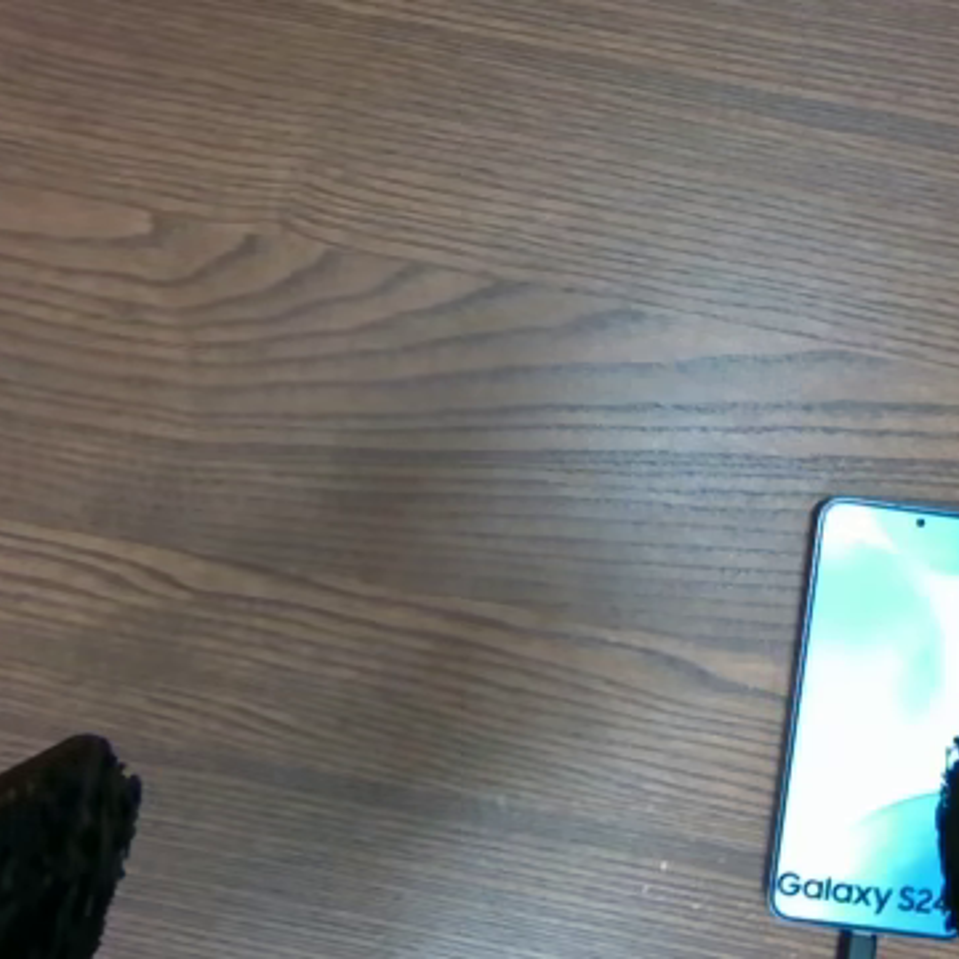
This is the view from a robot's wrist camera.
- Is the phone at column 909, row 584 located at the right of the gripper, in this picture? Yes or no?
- yes
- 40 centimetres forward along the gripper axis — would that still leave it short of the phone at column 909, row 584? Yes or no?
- no
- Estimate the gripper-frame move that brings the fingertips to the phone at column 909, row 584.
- right 13.4 centimetres, down 10.3 centimetres, forward 19.9 centimetres
